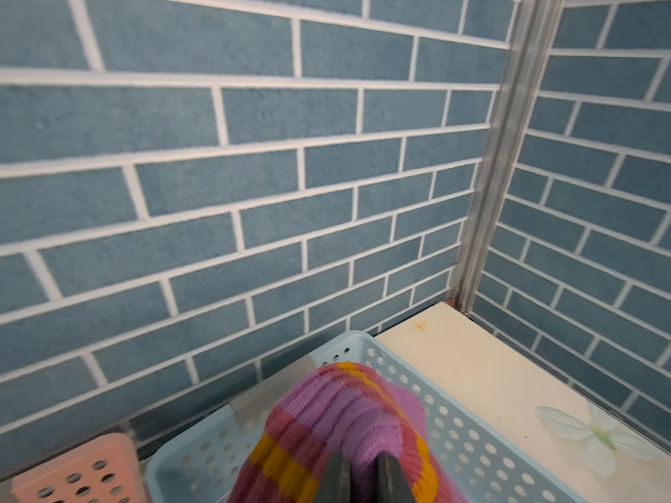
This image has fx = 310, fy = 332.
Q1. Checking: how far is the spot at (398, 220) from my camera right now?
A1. 15.4 inches

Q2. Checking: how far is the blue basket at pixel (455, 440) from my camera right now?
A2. 10.1 inches

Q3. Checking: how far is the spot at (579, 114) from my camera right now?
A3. 14.3 inches

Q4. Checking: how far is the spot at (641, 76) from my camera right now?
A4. 12.2 inches

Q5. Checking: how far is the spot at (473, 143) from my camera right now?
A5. 16.2 inches

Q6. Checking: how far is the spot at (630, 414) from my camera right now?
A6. 14.5 inches

